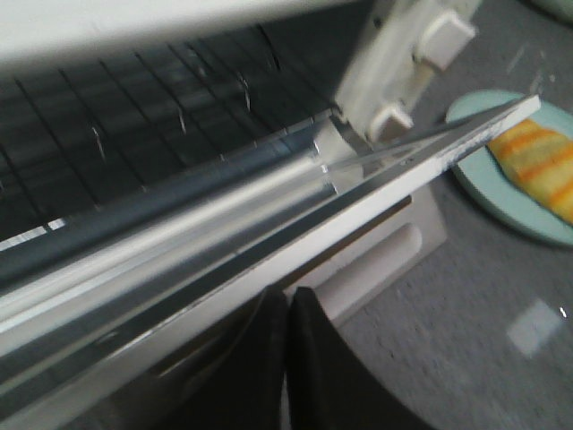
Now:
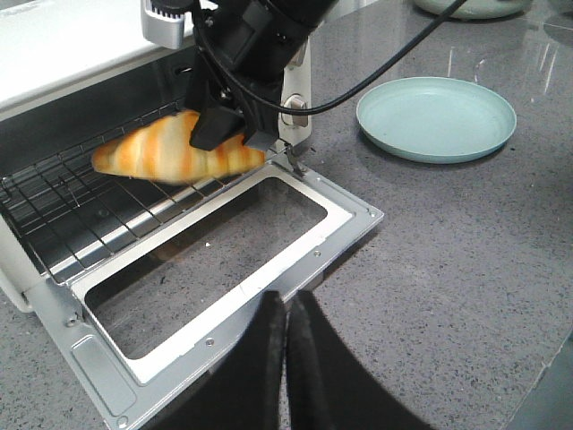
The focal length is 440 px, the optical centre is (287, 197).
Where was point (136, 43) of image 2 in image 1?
out of view
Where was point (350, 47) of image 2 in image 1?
out of view
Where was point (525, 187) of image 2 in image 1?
out of view
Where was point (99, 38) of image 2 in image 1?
out of view
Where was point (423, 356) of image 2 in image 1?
out of view
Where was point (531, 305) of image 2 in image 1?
out of view
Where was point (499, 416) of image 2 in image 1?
out of view
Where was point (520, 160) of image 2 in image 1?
out of view
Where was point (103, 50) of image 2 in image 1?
out of view
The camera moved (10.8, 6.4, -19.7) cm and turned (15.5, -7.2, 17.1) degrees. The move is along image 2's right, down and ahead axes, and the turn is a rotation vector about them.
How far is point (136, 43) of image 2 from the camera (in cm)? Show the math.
In image 1: out of view, so can't triangulate
Depth: about 33.2 cm
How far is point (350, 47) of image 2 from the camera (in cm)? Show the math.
In image 1: out of view, so can't triangulate
Depth: about 77.5 cm
